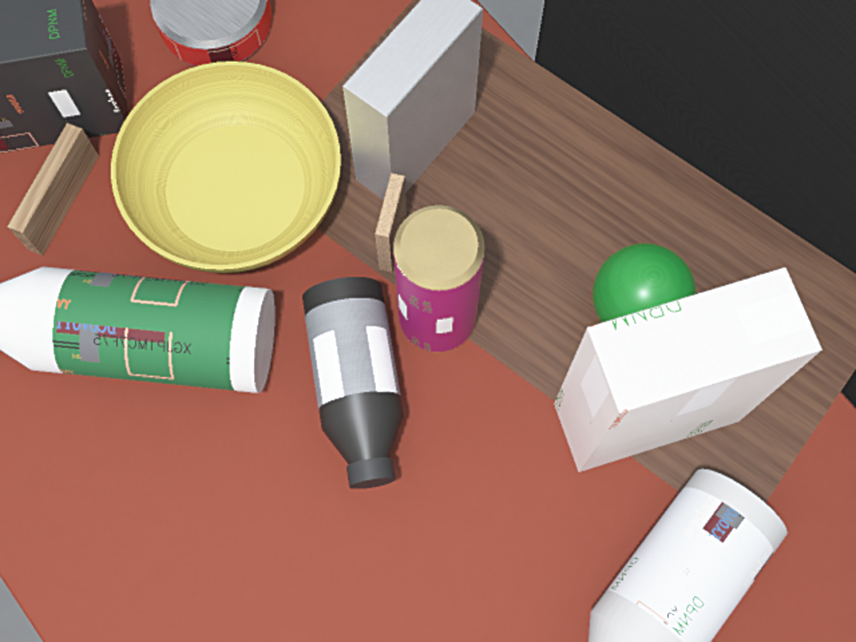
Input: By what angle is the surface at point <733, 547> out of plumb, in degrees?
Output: Approximately 75°.
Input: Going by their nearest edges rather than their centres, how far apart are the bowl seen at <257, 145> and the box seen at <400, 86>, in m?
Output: Approximately 0.008 m.
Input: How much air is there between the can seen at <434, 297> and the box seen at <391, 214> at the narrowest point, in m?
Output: Approximately 0.019 m.
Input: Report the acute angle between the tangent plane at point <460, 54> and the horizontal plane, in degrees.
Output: Approximately 90°.
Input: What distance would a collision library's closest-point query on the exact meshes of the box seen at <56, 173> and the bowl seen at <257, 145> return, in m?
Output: Approximately 0.026 m.
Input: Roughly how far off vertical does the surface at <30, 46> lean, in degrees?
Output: Approximately 90°.
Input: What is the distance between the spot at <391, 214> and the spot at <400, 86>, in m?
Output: Approximately 0.088 m.
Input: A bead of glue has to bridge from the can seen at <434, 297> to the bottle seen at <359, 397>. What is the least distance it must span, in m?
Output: Approximately 0.008 m.
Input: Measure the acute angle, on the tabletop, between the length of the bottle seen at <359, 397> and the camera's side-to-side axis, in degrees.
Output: Approximately 80°.
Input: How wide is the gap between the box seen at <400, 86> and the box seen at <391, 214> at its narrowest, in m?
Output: Approximately 0.004 m.
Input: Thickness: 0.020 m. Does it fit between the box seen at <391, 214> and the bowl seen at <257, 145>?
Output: Yes.
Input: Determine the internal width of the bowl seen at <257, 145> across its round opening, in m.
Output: Approximately 0.150 m.
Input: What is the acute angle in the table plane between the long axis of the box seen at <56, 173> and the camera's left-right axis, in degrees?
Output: Approximately 67°.
